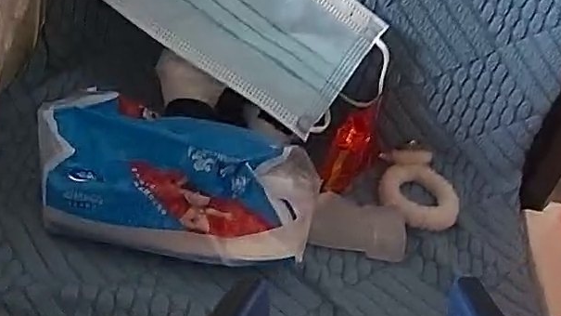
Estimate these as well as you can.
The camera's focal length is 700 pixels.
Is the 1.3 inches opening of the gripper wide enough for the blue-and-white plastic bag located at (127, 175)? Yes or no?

no

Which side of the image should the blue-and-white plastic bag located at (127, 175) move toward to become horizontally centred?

right

